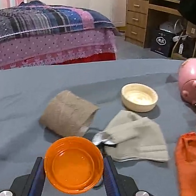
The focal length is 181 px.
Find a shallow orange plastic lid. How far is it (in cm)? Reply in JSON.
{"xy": [73, 176], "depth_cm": 11.8}
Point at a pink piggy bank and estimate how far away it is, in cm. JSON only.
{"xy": [194, 81], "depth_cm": 25.7}
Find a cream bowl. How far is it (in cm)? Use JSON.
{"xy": [139, 97], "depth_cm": 28.9}
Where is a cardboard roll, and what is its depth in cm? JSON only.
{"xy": [67, 116], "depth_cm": 21.6}
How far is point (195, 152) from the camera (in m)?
0.192
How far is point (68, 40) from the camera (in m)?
1.057
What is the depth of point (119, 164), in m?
0.199
